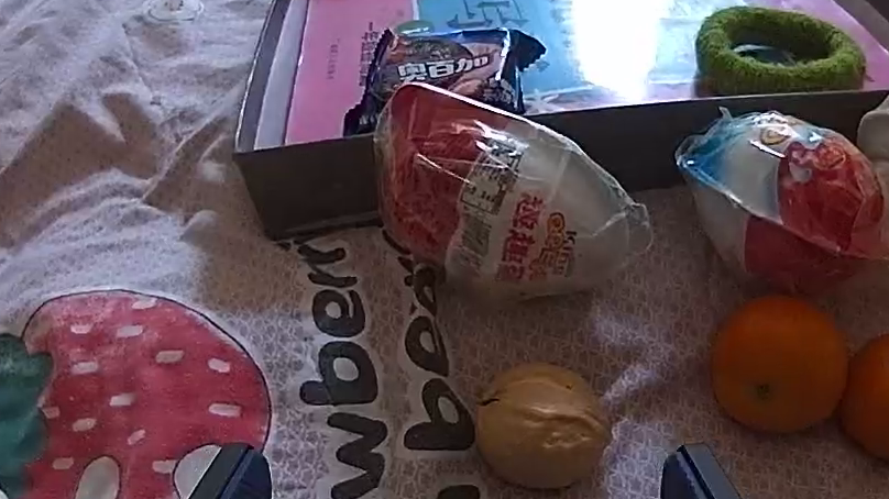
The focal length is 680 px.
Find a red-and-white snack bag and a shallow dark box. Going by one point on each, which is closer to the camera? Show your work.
Red-and-white snack bag: pixel (485, 193), depth: about 17.1 cm
Shallow dark box: pixel (308, 189), depth: about 22.4 cm
Comparison: 17.1 < 22.4
Closer to the camera: red-and-white snack bag
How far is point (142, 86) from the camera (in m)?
0.298
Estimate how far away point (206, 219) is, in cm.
24.1
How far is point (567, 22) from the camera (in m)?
0.305
